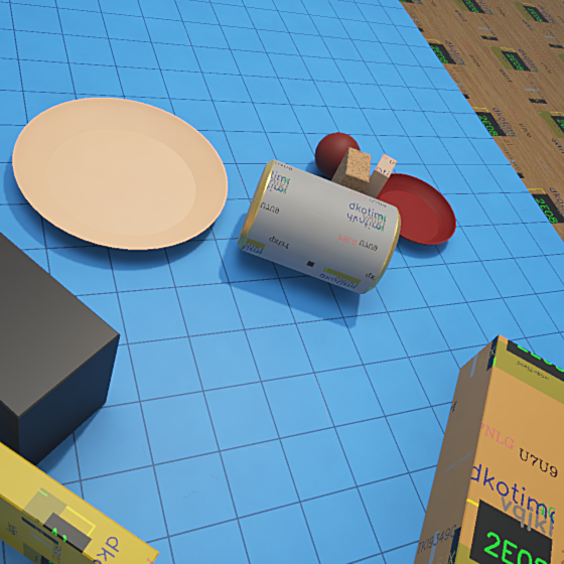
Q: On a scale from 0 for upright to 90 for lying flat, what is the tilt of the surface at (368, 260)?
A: 30°
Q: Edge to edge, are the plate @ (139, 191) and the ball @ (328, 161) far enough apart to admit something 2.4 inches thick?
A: yes
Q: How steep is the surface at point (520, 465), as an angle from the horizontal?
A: 0°
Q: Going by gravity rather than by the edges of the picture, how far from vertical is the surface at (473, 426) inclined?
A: 0°
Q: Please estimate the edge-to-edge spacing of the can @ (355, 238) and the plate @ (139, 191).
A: 0.8 inches
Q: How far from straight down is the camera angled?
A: 41°
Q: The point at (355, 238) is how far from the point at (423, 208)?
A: 6.7 inches
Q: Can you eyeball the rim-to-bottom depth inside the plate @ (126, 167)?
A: 0.5 inches
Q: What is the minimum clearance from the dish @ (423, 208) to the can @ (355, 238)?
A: 1.1 inches
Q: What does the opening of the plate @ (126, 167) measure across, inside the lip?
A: 6.3 inches
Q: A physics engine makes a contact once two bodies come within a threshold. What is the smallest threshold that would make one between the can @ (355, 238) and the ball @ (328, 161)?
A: 2.3 inches
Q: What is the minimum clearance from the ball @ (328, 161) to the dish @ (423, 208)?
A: 0.8 inches
